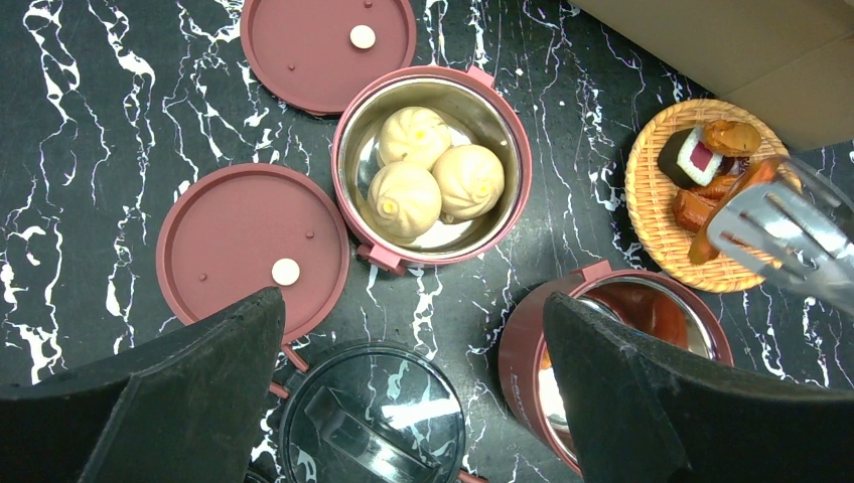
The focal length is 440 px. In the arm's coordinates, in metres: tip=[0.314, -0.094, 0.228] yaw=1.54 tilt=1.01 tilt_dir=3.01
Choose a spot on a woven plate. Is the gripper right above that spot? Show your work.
Woven plate: at (721, 276)
Where the gripper would land: (373, 298)
Error right in the image ≈ 0.309 m
Error up in the image ≈ 0.020 m
Image right, in the arm's axes = (cos(yaw), sin(yaw)) = (cos(1.54), sin(1.54)) = (0.031, 1.000)
Image up, in the arm's axes = (-sin(yaw), cos(yaw)) = (-1.000, 0.031)
Move = error right · image right + error up · image up = 0.309 · (0.031, 1.000) + 0.020 · (-1.000, 0.031) = (-0.010, 0.310) m
Target = tip + move = (0.314, -0.094) + (-0.010, 0.310) = (0.304, 0.216) m
Length of the move = √((-0.010)² + 0.310²) = 0.310 m
Lined up (within 0.02 m)? 0.310 ≥ 0.02, so no
